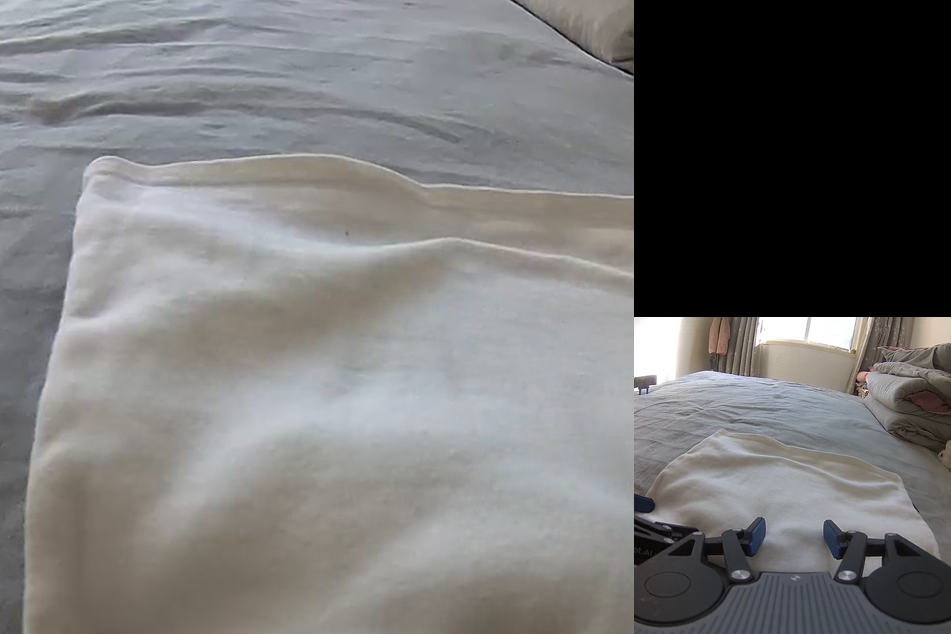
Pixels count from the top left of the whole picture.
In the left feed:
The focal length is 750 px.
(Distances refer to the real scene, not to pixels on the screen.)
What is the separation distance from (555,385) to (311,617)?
4.44 inches

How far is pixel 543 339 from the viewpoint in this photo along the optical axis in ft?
0.803

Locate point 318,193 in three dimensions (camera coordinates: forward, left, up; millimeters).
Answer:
(292, -1, 48)

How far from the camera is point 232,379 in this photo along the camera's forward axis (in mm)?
198

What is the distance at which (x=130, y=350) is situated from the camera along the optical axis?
19.5cm

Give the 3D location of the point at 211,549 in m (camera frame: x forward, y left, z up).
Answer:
(0.158, 0.023, -0.050)

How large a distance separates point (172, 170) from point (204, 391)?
5.05 inches

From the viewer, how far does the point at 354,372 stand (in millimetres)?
211

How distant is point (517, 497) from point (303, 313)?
0.279 feet

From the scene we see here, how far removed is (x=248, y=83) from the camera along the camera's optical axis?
433 millimetres

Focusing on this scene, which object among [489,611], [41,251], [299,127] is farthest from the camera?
[299,127]

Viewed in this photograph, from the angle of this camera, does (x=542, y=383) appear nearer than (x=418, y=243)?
Yes

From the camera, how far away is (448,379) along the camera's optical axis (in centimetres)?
21.5

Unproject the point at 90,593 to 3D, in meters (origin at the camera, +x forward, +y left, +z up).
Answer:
(0.148, 0.049, -0.058)

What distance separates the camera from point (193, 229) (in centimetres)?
24.7

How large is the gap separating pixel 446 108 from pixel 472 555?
0.343m

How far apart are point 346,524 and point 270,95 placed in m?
0.308

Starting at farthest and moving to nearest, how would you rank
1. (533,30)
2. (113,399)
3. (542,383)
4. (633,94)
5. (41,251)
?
(533,30) → (633,94) → (41,251) → (542,383) → (113,399)

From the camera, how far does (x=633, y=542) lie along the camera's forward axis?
0.168 metres

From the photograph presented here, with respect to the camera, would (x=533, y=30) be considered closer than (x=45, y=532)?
No

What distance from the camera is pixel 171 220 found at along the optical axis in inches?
9.88

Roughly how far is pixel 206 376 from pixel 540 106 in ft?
1.266

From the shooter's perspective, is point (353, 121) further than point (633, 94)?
No
